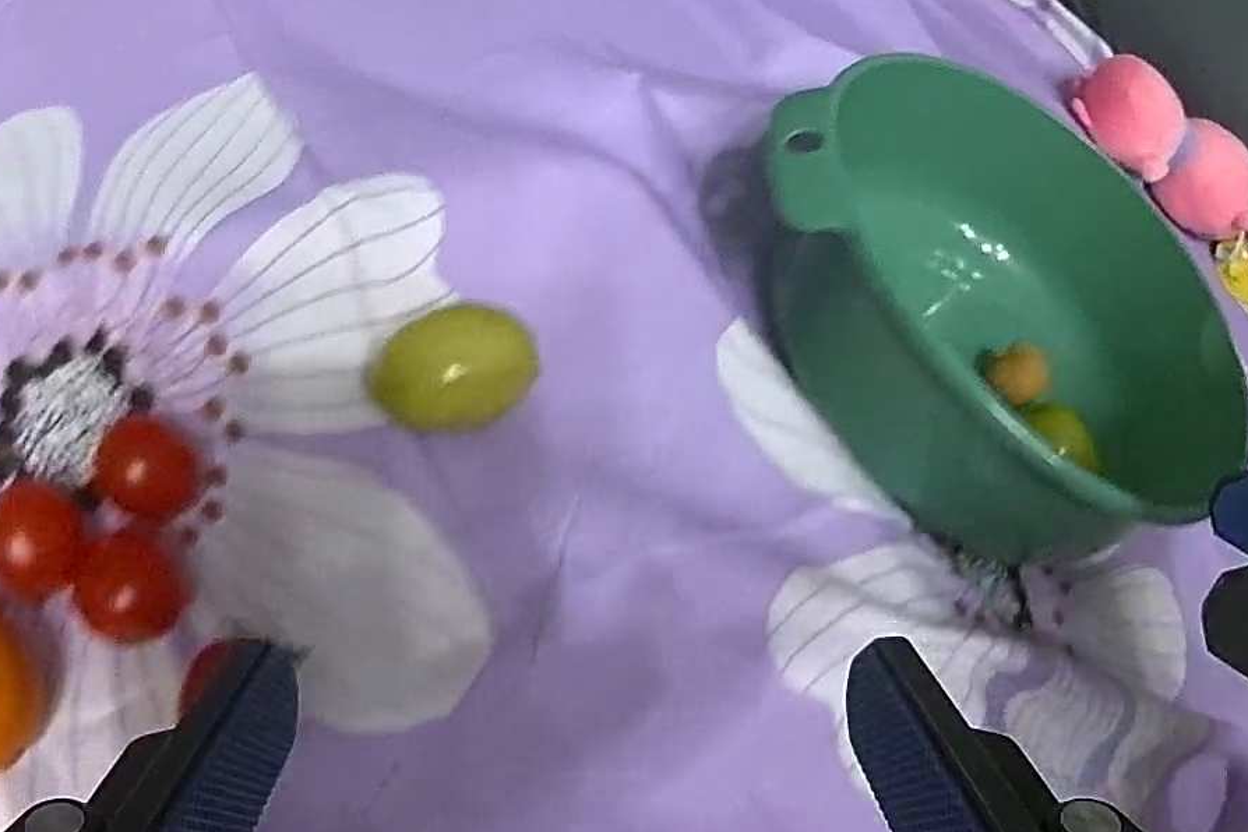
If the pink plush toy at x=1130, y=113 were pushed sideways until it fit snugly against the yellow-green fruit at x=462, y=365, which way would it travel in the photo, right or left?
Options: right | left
left
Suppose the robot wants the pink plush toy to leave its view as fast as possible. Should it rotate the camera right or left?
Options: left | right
left
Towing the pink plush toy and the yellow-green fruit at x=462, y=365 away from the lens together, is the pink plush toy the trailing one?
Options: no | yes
no
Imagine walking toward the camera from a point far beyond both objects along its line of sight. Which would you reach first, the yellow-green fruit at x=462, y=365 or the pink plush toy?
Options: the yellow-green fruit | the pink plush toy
the pink plush toy
